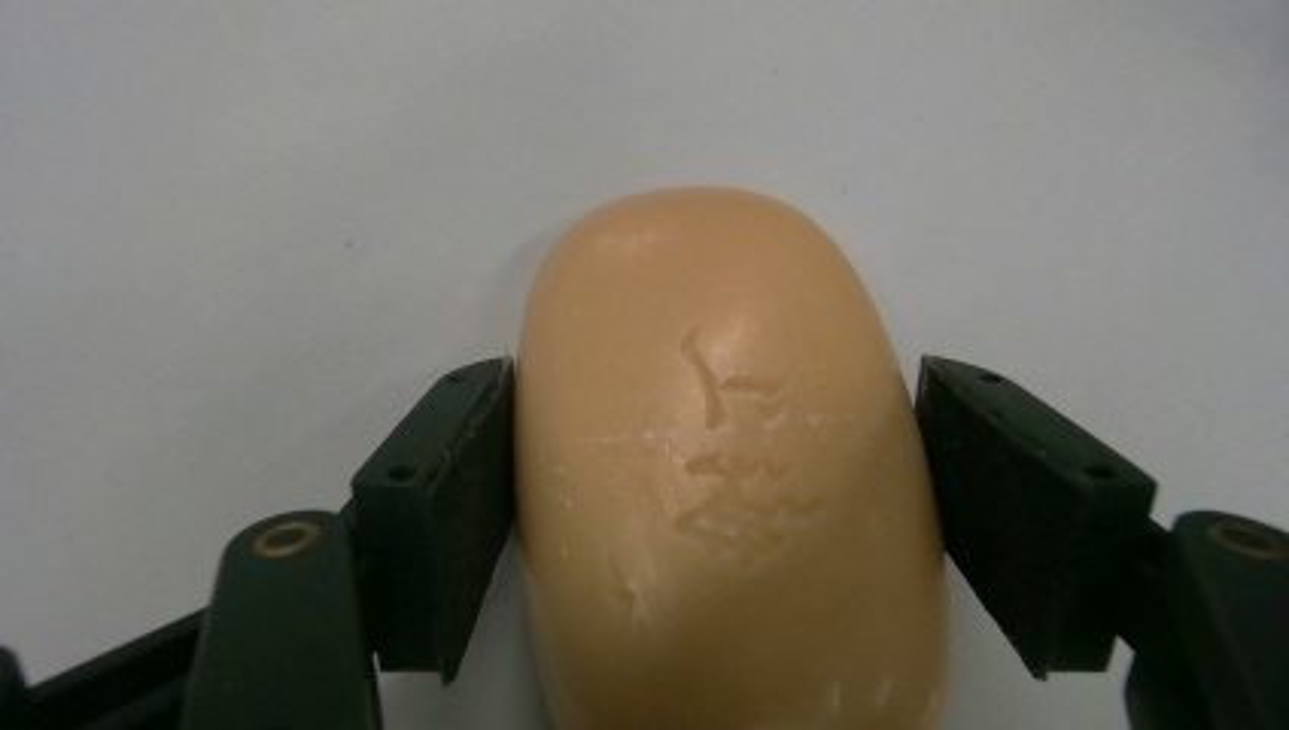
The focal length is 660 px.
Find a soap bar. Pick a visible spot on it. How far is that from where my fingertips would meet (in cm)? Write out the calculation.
Where the fingertips would meet: pixel (704, 403), depth: about 11.2 cm
Soap bar: pixel (731, 527), depth: about 7.4 cm
Ahead = object depth - fingertip depth = 7.4 - 11.2 = -3.8 cm
Right of the fingertips: about -0.1 cm
Down from the fingertips: about 1.2 cm
Distance = sqrt(ahead^2 + right^2 + down^2) = sqrt((-3.8)^2 + (-0.1)^2 + 1.2^2) = 4.0 cm
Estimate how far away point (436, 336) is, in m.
0.11
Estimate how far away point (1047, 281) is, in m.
0.12
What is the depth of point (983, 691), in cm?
9.7
